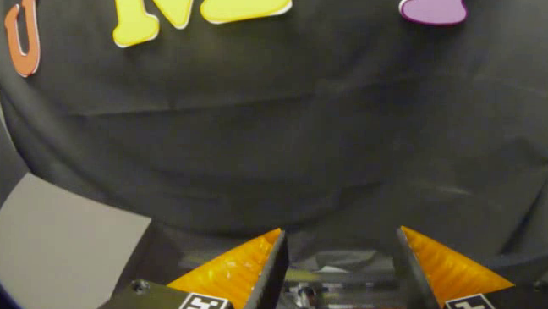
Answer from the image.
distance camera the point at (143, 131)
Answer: 58.6 cm or so.
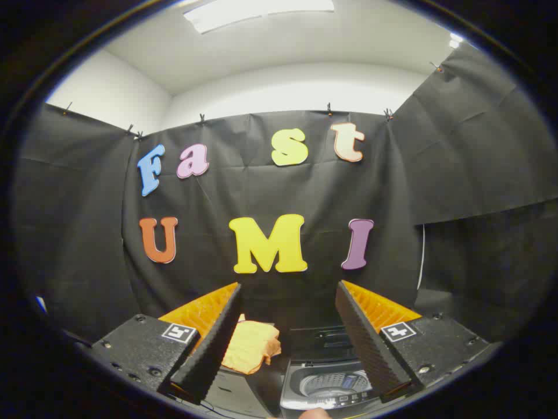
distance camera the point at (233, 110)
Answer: 129.5 cm or so.
